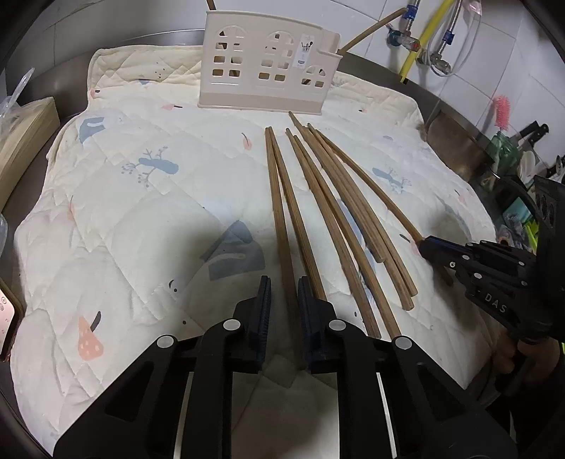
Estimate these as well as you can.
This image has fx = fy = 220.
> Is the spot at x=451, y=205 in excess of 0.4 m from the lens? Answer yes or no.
No.
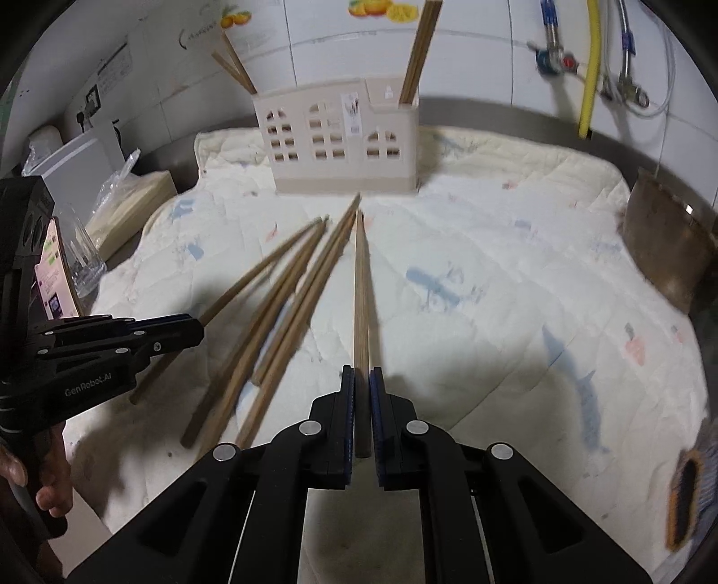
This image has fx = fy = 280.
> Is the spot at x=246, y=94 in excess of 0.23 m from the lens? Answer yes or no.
Yes.
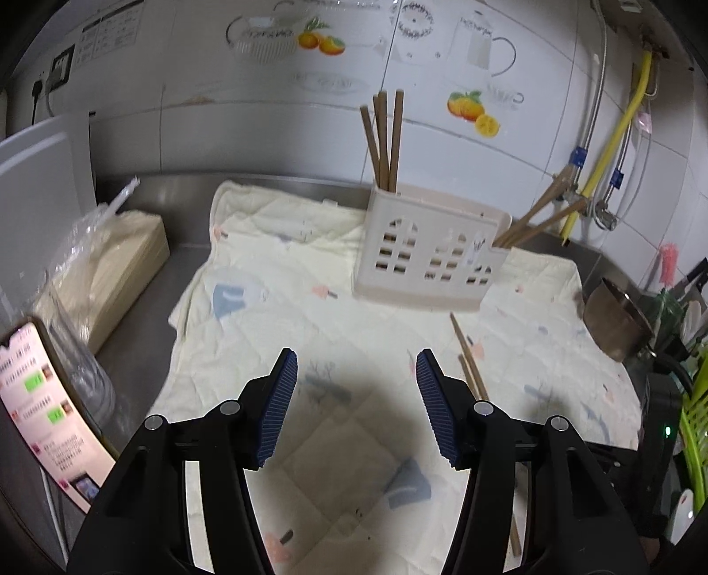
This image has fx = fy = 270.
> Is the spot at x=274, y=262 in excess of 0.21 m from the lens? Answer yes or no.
Yes.
